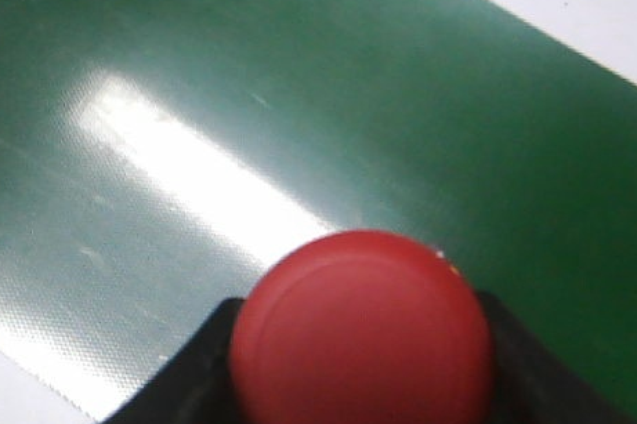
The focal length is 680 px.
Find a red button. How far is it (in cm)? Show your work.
Position in the image: (362, 354)
Edge pixels: (241, 409), (487, 329)
Size in the image = √((487 - 241)² + (409 - 329)²) = 259 px
Real size ≈ 3.6 cm
Depth = focal length · real size / size in the image = 680 · 3.6 / 259 = 9.5 cm
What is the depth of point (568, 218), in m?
0.179
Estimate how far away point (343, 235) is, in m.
0.102
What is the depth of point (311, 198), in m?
0.182
